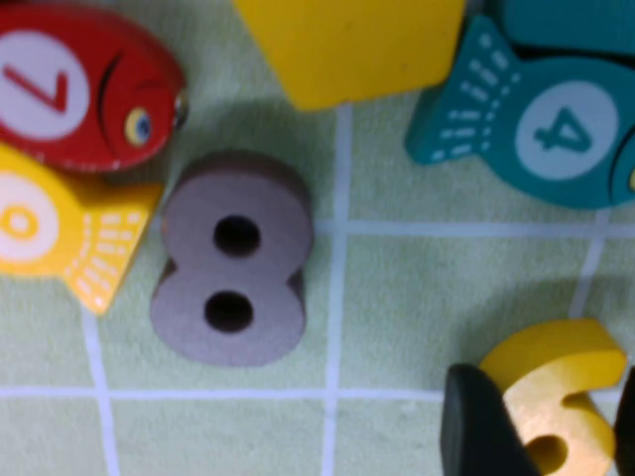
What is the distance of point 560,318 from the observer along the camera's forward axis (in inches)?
4.69

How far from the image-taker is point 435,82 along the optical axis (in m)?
0.088

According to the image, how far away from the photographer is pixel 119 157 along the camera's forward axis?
9.1cm

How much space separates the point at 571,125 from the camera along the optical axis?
9.1 cm

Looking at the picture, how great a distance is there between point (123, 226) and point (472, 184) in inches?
2.35

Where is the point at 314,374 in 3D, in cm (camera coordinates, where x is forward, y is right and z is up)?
(12.3, 0.1, -2.7)

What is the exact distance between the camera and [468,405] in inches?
3.75

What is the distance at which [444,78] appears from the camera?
0.088 meters

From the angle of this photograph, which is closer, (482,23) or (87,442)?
(482,23)

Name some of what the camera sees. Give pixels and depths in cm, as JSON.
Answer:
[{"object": "red fish", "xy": [80, 83], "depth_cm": 8.6}, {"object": "yellow fish", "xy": [50, 233], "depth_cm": 9.5}, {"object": "teal fish", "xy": [546, 130], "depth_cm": 9.1}]

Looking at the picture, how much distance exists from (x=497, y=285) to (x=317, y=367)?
0.129 feet

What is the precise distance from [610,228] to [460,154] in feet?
0.124

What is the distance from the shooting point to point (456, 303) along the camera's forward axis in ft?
0.384

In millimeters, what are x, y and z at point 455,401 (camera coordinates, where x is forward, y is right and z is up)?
(98, 24, -26)

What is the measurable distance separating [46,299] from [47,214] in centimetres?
2.5

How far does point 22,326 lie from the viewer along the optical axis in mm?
115
